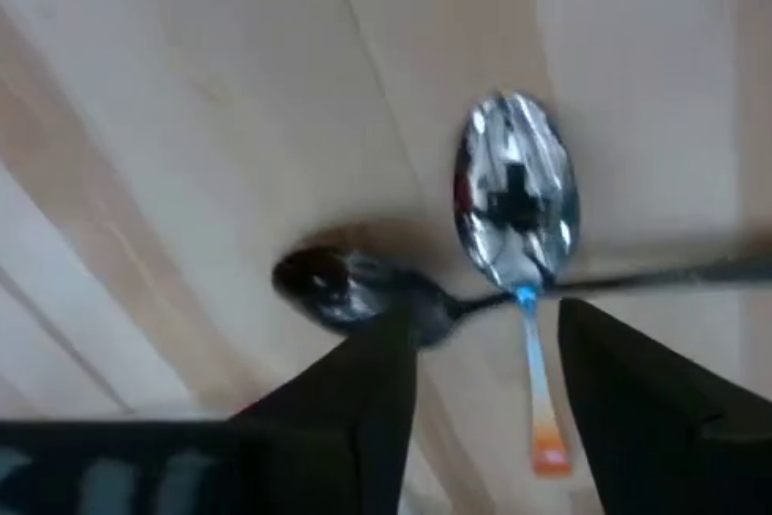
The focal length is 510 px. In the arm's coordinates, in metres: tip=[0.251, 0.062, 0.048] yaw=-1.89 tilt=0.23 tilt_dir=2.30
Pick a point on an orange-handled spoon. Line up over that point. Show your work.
Orange-handled spoon: pixel (515, 207)
Going straight down, the gripper lands at: (499, 218)
Offset right in the picture: about 0.005 m
Offset up in the picture: about 0.004 m
Picture right, in the arm's axes = (cos(yaw), sin(yaw)) = (cos(-1.89), sin(-1.89)) = (-0.314, -0.949)
Picture up, in the arm's axes = (-sin(yaw), cos(yaw)) = (0.949, -0.314)
Move = offset right * picture right + offset up * picture up = 0.005 * (-0.314, -0.949) + 0.004 * (0.949, -0.314) = (0.002, -0.006) m
Goal = tip + move = (0.251, 0.062) + (0.002, -0.006) = (0.253, 0.056) m
Distance to move = sqrt(0.002^2 + (-0.006)^2) = 0.006 m
Lined up before the move (within 0.02 m)? 0.006 < 0.02, so yes
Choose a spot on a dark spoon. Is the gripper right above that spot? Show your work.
Dark spoon: pixel (344, 285)
Going straight down, the gripper lands at: (499, 218)
Offset right in the picture: about -0.047 m
Offset up in the picture: about -0.027 m
Picture right, in the arm's axes = (cos(yaw), sin(yaw)) = (cos(-1.89), sin(-1.89)) = (-0.314, -0.949)
Picture up, in the arm's axes = (-sin(yaw), cos(yaw)) = (0.949, -0.314)
Move = offset right * picture right + offset up * picture up = -0.047 * (-0.314, -0.949) + (-0.027) * (0.949, -0.314) = (-0.011, 0.053) m
Goal = tip + move = (0.251, 0.062) + (-0.011, 0.053) = (0.240, 0.115) m
Distance to move = sqrt((-0.011)^2 + 0.053^2) = 0.054 m
Lined up (within 0.02 m)? 0.054 >= 0.02, so no
